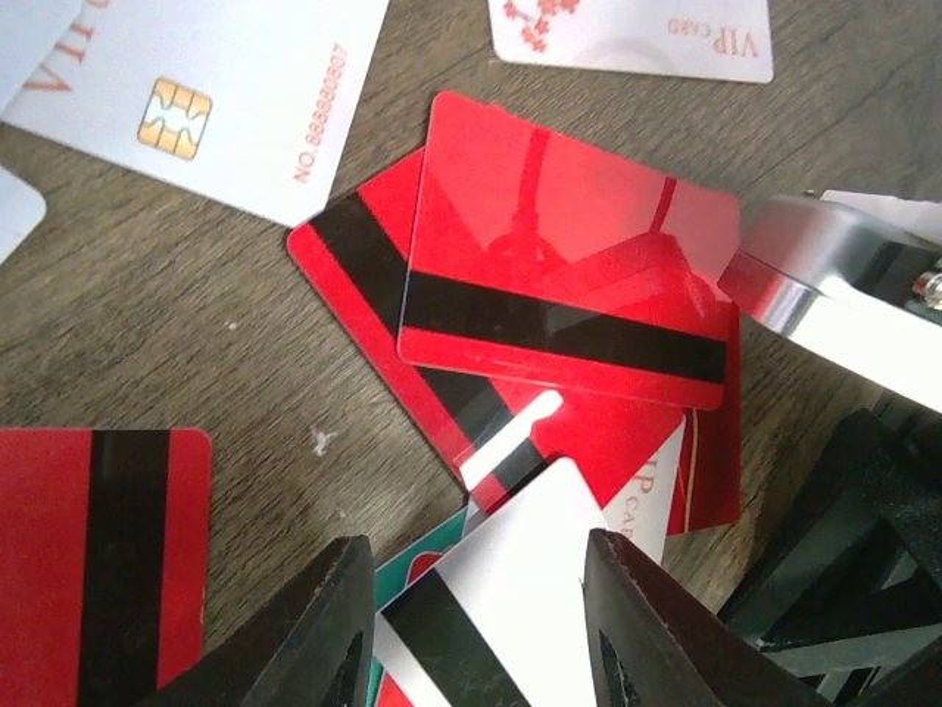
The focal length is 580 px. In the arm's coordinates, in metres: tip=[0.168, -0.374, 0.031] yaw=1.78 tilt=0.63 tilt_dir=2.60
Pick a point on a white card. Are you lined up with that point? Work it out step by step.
White card: at (523, 553)
Going straight down, the gripper lands at: (434, 536)
Error right in the picture ≈ 0.020 m
Error up in the picture ≈ -0.006 m
Picture right, in the arm's axes = (cos(yaw), sin(yaw)) = (cos(1.78), sin(1.78)) = (-0.208, 0.978)
Picture up, in the arm's axes = (-sin(yaw), cos(yaw)) = (-0.978, -0.208)
Move = error right × picture right + error up × picture up = 0.020 × (-0.208, 0.978) + (-0.006) × (-0.978, -0.208) = (0.002, 0.021) m
Goal = tip + move = (0.168, -0.374) + (0.002, 0.021) = (0.170, -0.353) m
Distance to move = √(0.002² + 0.021²) = 0.021 m
Lined up (within 0.02 m)? 0.021 ≥ 0.02, so no
